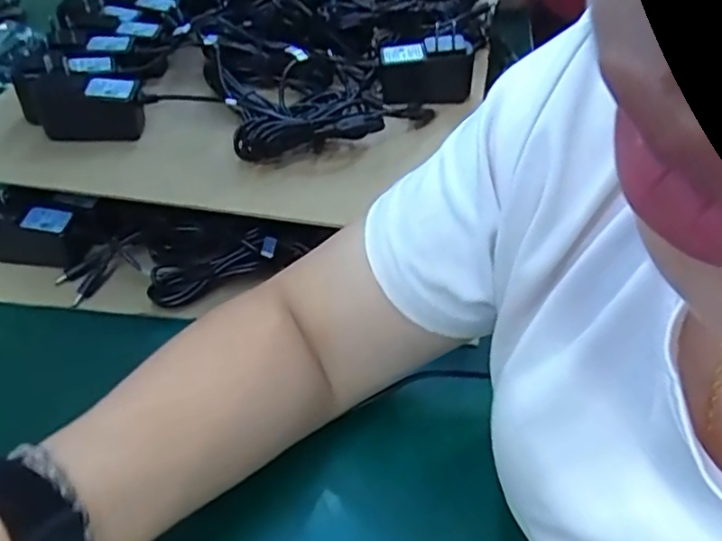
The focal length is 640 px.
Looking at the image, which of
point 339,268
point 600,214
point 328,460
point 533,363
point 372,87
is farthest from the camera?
point 372,87

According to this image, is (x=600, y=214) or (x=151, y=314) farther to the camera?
(x=151, y=314)

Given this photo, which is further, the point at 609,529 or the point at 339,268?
the point at 339,268

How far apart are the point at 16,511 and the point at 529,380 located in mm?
186

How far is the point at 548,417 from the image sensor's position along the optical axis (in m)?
0.236

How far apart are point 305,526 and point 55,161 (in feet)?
0.992

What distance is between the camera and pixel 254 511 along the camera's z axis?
349mm

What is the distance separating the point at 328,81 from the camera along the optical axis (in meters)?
0.502

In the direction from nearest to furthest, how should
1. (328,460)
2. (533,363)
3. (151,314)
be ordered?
(533,363)
(328,460)
(151,314)

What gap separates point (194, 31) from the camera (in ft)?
1.720

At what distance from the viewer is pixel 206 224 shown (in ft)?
1.473

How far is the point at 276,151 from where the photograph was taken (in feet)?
1.464

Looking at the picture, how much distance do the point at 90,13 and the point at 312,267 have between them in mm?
345

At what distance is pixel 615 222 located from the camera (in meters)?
0.214

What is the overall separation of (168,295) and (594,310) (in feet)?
0.998

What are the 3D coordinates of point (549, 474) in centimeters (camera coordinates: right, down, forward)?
(6.9, 7.5, 23.5)

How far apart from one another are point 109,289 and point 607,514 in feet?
1.170

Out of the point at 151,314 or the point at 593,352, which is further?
the point at 151,314

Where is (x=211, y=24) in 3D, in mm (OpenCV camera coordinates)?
(-123, -203, 528)

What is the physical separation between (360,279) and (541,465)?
4.88 inches

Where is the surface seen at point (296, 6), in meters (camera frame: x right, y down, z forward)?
(-0.056, -0.227, 0.551)

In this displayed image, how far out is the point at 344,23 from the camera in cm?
53.4

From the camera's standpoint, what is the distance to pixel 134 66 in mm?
501
